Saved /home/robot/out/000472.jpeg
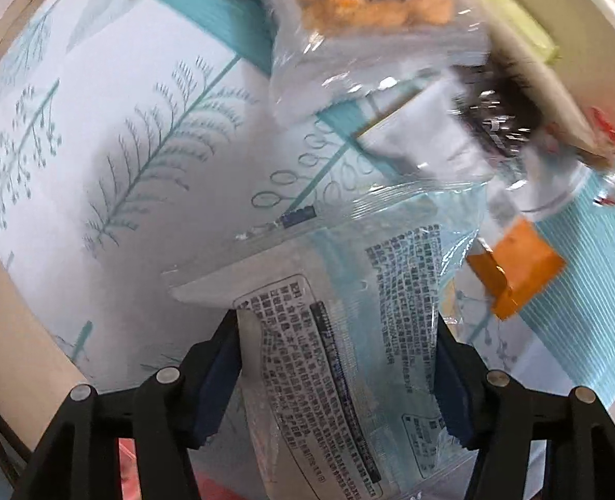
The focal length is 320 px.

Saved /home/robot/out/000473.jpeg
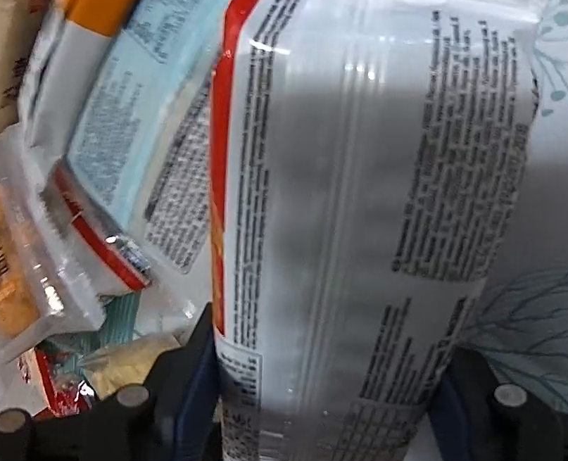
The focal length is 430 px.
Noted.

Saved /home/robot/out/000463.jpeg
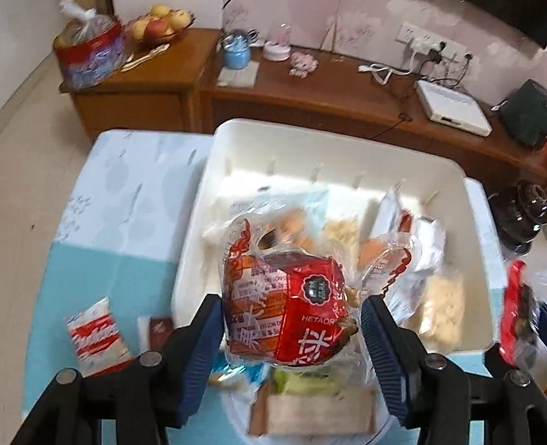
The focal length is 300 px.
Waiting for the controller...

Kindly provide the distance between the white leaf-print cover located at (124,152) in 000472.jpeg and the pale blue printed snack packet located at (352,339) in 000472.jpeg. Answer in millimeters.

around 151 millimeters

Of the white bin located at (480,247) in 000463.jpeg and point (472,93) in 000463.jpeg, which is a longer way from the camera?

point (472,93) in 000463.jpeg

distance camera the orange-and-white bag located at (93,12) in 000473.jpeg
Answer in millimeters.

around 128 millimeters

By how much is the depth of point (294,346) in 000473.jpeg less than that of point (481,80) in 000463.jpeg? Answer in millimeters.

1043 millimeters

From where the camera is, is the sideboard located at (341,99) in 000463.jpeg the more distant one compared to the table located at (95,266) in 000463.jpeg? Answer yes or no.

yes

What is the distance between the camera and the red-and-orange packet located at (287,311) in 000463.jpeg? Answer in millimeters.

around 101 millimeters

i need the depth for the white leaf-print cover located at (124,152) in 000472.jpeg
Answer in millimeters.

around 151 millimeters

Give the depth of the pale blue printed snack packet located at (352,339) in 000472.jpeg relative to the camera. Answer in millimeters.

around 97 millimeters

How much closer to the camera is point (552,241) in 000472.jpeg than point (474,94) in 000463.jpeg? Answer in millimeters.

1060 millimeters

